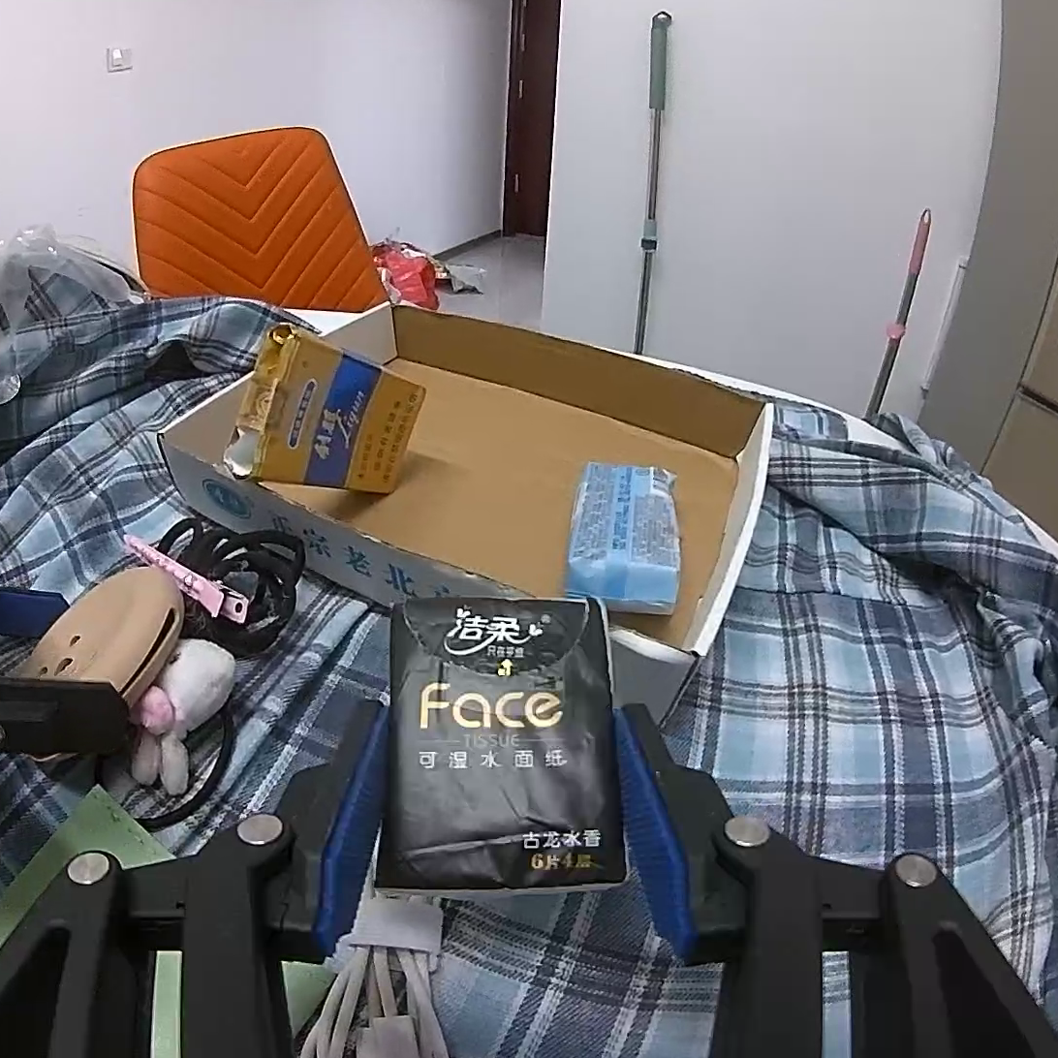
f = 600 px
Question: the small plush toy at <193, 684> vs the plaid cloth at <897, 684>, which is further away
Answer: The plaid cloth.

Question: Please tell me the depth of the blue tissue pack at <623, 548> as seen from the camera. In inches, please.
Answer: 8.4 inches.

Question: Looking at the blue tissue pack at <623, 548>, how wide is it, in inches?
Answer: 1.6 inches.

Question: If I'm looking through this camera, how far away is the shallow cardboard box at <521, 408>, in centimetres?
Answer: 33.0 centimetres.

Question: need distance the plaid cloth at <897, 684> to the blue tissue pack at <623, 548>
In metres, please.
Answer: 0.131 metres.

